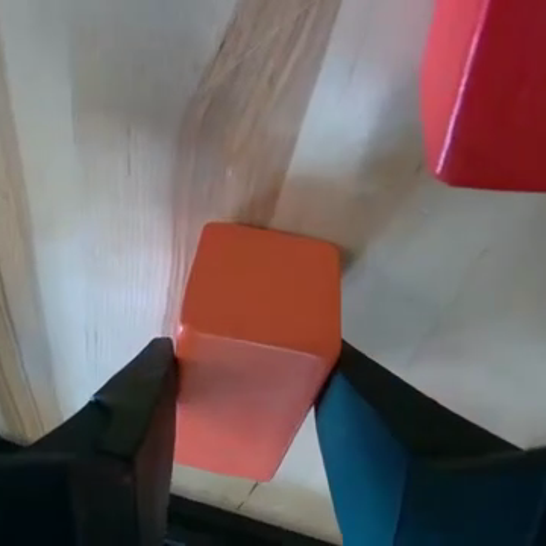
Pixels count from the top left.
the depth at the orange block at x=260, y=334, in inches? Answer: 3
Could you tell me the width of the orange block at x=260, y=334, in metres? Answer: 0.03
